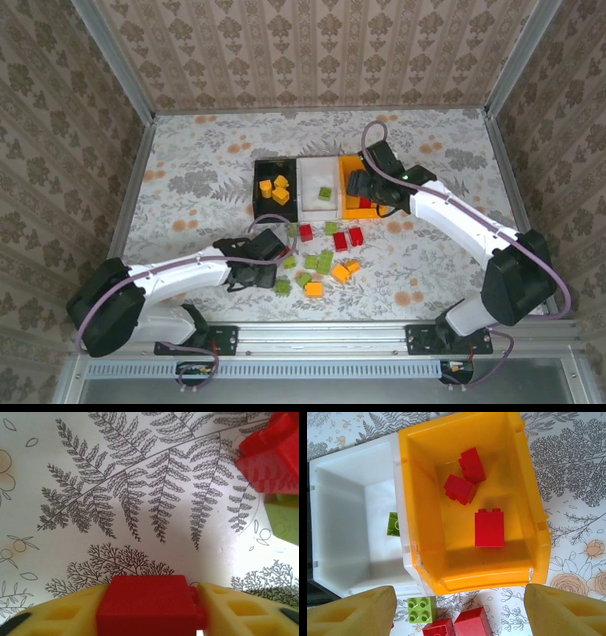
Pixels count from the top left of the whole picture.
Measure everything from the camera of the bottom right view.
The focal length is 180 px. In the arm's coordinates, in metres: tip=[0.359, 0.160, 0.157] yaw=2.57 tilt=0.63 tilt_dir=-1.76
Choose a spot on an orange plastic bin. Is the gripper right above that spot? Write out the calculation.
Orange plastic bin: at (421, 519)
Spot straight below the gripper: (484, 571)
Offset right in the picture ≈ -0.058 m
Offset up in the picture ≈ 0.054 m
Picture right, in the arm's axes = (cos(yaw), sin(yaw)) = (cos(2.57), sin(2.57)) = (-0.841, 0.541)
Picture up, in the arm's axes = (-sin(yaw), cos(yaw)) = (-0.541, -0.841)
Move = offset right × picture right + offset up × picture up = -0.058 × (-0.841, 0.541) + 0.054 × (-0.541, -0.841) = (0.020, -0.077) m
New position = tip + move = (0.359, 0.160) + (0.020, -0.077) = (0.379, 0.083) m
Distance to move = √(0.020² + (-0.077)²) = 0.080 m
Lined up (within 0.02 m)? 0.080 ≥ 0.02, so no
